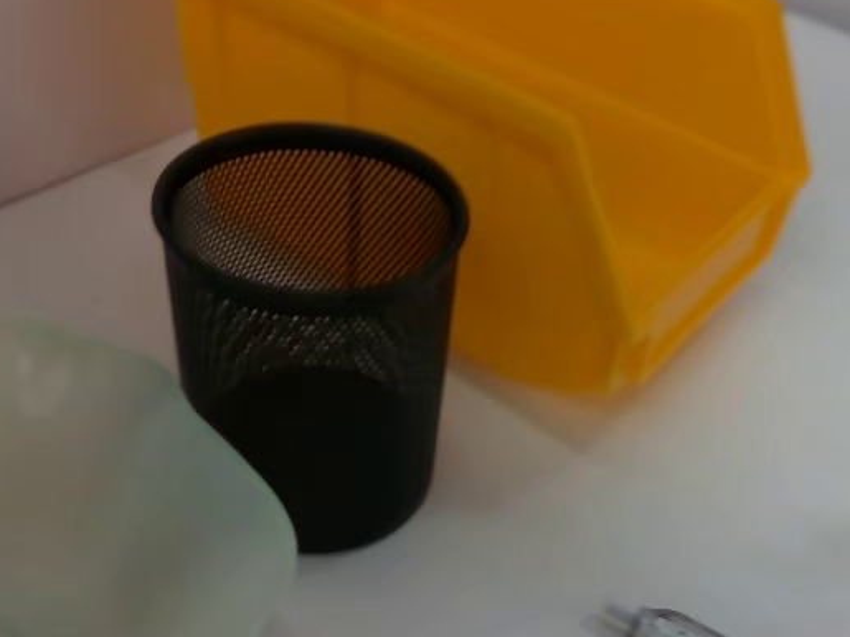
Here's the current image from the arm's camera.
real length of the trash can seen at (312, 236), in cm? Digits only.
12.8
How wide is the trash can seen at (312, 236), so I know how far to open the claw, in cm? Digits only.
7.5
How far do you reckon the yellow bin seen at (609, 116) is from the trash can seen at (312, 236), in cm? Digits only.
16.3
